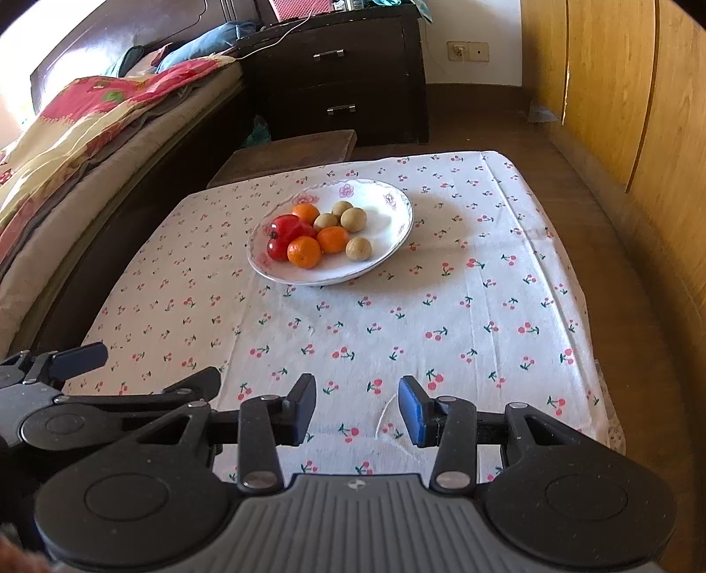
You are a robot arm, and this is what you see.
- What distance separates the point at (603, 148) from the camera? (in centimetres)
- Around 61.2 cm
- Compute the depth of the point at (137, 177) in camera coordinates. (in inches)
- Around 20.2 in
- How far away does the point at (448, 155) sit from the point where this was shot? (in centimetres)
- Around 46.1 cm
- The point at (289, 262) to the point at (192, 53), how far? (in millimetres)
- Around 1041 mm
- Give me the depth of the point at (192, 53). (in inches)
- Around 30.5 in
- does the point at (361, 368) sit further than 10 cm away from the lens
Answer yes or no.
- Yes
